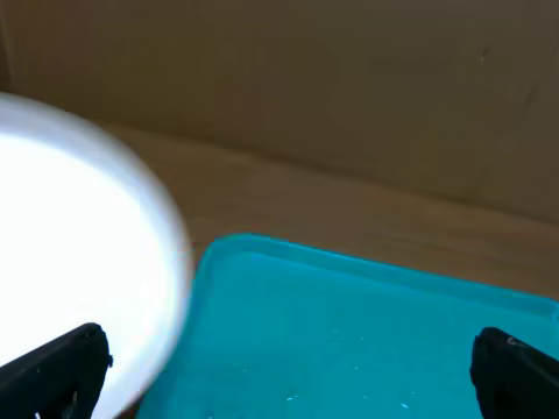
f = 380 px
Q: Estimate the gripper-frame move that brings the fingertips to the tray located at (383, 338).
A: 8.2 centimetres right, then 17.4 centimetres down, then 17.7 centimetres forward.
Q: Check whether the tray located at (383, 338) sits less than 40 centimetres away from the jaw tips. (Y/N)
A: Y.
